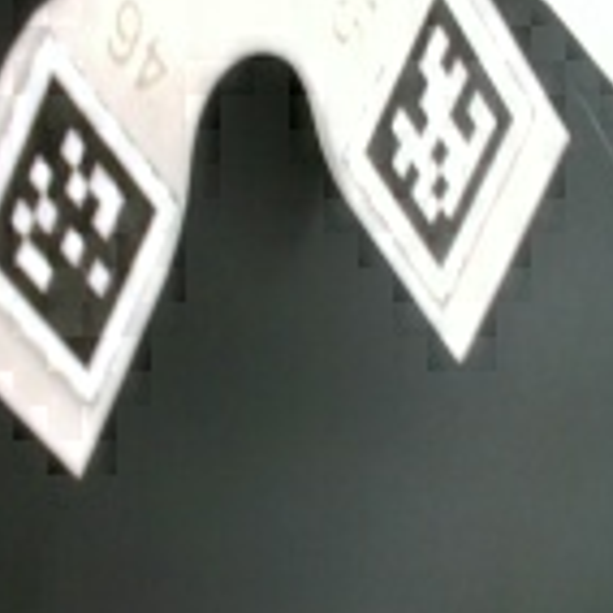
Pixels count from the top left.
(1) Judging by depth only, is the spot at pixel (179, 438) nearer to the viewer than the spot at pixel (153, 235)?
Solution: No.
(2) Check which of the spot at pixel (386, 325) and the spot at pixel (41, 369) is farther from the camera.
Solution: The spot at pixel (386, 325).
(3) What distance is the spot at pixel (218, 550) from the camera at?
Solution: 6.7 in.
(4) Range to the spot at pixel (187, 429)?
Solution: 6.5 in.
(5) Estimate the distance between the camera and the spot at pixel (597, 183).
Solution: 7.0 in.
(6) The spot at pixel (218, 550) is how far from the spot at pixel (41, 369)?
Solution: 2.6 in.
